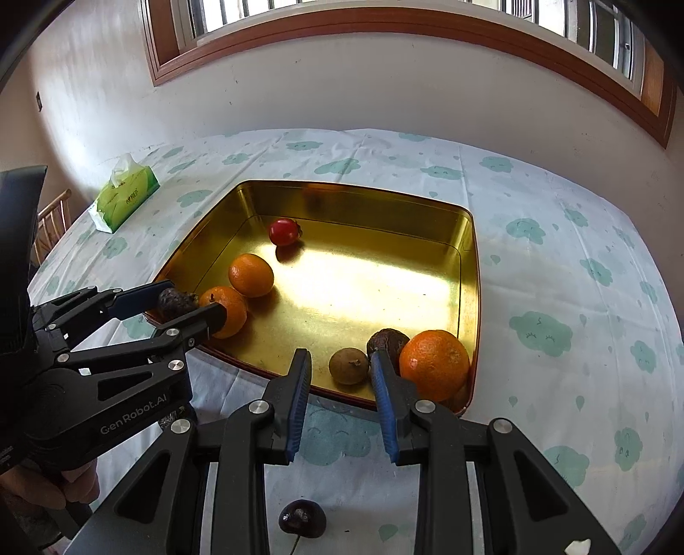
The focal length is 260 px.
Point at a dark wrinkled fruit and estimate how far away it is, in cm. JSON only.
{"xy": [390, 340], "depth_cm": 15.8}
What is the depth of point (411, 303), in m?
0.21
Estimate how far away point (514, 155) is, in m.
0.45
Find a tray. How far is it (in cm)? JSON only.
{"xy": [378, 259], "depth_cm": 23.8}
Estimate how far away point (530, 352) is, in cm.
17.1
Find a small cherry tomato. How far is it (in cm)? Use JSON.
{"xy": [283, 232], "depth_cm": 24.5}
